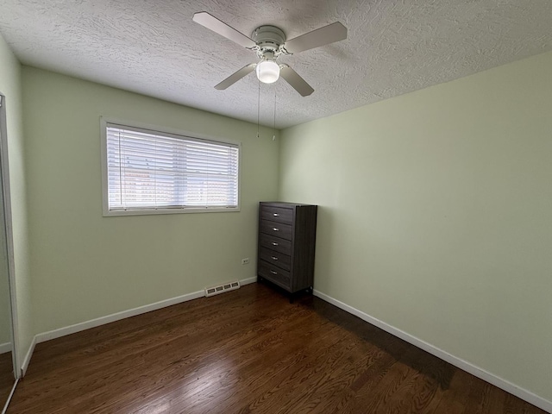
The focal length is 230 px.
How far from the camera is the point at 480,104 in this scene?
1767 mm

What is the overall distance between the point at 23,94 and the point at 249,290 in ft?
9.92

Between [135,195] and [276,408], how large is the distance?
230 cm

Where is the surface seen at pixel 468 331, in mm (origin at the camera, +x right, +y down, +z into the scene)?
(1575, 1018, 1852)

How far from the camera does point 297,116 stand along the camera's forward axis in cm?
294

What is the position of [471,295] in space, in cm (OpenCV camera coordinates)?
(159, 72, 184)

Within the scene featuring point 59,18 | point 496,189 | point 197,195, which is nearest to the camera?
point 59,18

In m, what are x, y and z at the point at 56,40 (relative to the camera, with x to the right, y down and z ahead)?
(-1.48, -1.12, 1.52)

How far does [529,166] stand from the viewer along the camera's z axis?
5.17ft

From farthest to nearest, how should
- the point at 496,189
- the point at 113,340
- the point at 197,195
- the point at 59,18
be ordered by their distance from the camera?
the point at 197,195 → the point at 113,340 → the point at 496,189 → the point at 59,18

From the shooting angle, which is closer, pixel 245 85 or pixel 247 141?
pixel 245 85

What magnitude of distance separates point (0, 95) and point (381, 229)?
313 cm

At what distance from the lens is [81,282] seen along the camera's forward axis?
2184 mm

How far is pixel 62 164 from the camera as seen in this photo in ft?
6.66

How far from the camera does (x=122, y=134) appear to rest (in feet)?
7.63

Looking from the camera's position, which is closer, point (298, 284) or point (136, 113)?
point (136, 113)

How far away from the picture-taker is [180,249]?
2779 mm

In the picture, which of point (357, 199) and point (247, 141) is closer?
point (357, 199)

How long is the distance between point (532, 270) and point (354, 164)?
1676mm

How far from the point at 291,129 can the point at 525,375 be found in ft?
11.0

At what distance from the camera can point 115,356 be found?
6.19ft

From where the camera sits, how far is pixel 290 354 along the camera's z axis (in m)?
1.96

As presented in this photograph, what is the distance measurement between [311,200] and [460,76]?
6.28 ft
